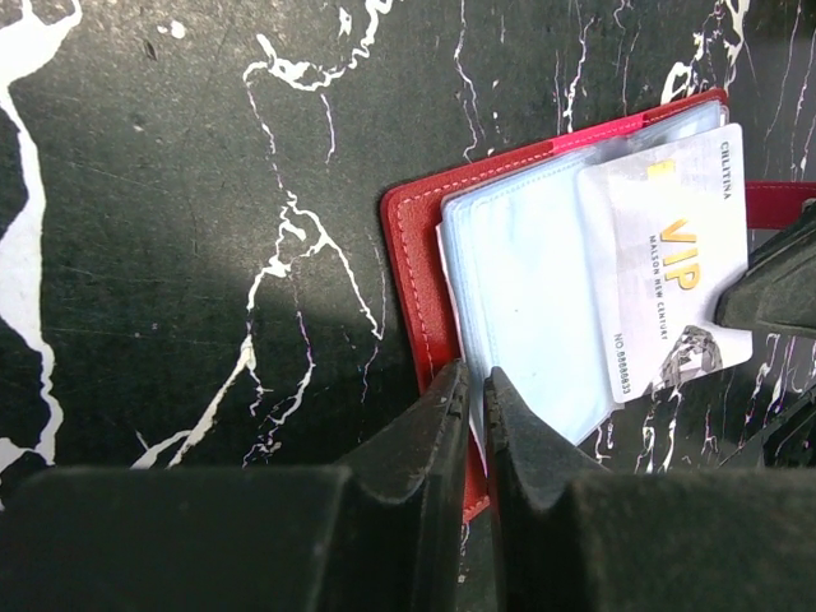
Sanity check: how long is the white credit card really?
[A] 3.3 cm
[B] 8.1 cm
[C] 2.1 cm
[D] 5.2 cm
B
